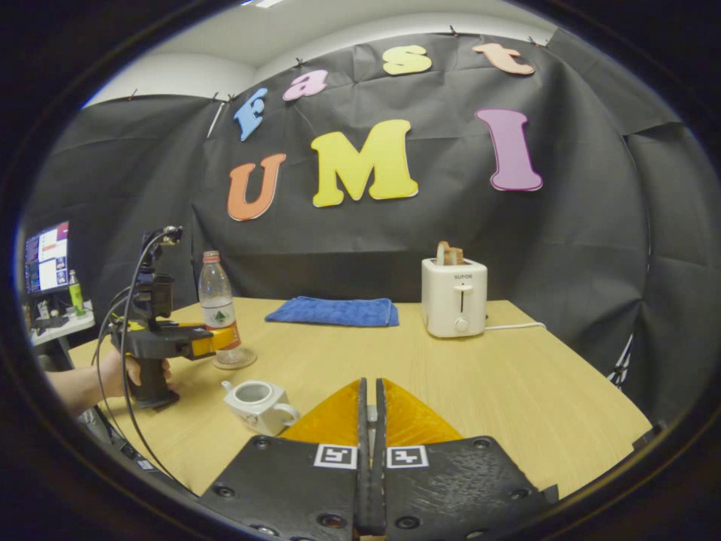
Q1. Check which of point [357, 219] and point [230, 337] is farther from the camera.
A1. point [357, 219]

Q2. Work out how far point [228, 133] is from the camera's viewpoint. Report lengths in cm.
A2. about 95.9 cm

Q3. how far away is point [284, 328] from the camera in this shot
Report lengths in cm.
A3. about 56.3 cm

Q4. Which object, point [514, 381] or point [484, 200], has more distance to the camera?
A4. point [484, 200]

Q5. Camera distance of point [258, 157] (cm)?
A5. about 88.2 cm

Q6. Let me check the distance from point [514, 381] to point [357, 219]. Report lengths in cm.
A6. about 63.6 cm

